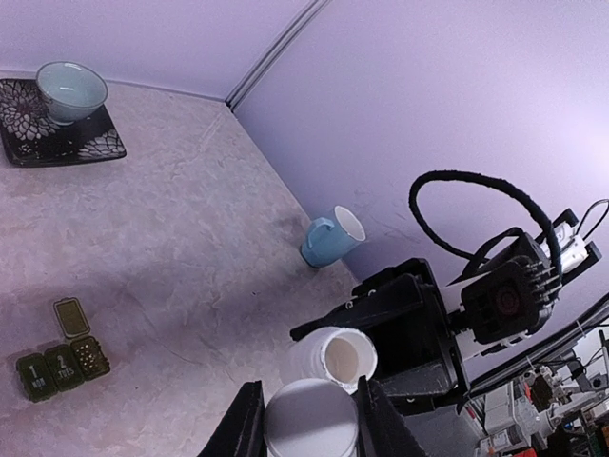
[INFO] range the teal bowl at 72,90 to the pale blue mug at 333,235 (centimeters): 50.8
